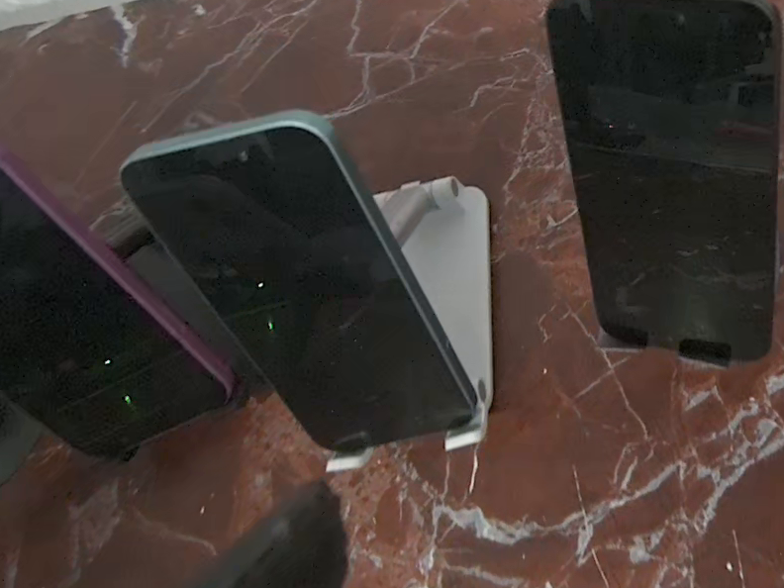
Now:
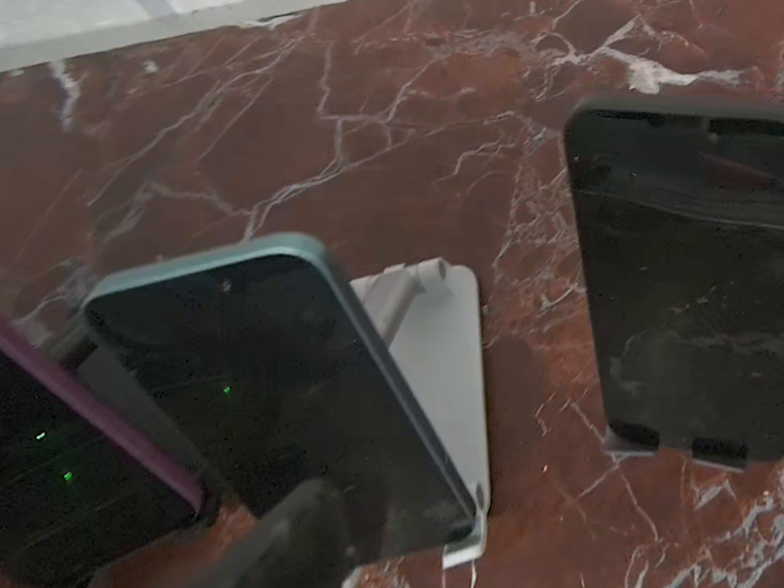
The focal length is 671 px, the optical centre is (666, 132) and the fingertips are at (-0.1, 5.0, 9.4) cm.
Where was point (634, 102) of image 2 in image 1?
out of view
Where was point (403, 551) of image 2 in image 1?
[410, 435]
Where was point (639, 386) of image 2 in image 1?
[629, 289]
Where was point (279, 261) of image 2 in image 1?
[293, 141]
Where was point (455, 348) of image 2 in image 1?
[465, 260]
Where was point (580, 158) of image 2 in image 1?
[562, 61]
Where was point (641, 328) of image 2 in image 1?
[627, 230]
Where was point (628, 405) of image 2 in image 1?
[618, 306]
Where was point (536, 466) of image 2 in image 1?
[536, 369]
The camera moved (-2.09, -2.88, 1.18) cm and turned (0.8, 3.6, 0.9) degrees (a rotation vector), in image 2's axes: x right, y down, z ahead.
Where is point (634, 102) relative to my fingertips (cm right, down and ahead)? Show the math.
In image 1: out of view, so can't triangulate
Depth ≈ 18.2 cm
Right of the camera = (x - centre x) * depth / focal length = (634 - 666) * 18.2 / 671 = -0.9 cm
Down from the camera = (y - centre y) * depth / focal length = (102 - 132) * 18.2 / 671 = -0.8 cm
Offset = (right, down, depth) - fingertips = (-0.9, -0.8, 18.2) - (-0.1, 5.0, 9.4) = (-0.8, -5.8, 8.8) cm
Between the fingers? no
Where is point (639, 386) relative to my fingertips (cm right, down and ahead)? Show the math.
In image 1: (629, 289)
Lens distortion: small
Corrected for the turn = (629, 289) rotated by (-0.8, -3.6, -0.9) degrees = (589, 301)
Parallax in y = 301 - 386 = -85 px
Pixels from centre = 301 - 132 = 169 px
Depth = (focal length * move down - pixels from centre * move ahead) / parallax = (671 * (-2.88) - 169 * 1.18) / (-85) = (-1932.48 - 199.42) / (-85) = -2131.9 / (-85) = 25.1 cm
Right of the camera ≈ -1.0 cm
Down from the camera ≈ 8.9 cm
Offset = (right, down, depth) - fingertips = (-1.0, 8.9, 25.1) - (-0.1, 5.0, 9.4) = (-0.9, 3.9, 15.7) cm
Between the fingers? no
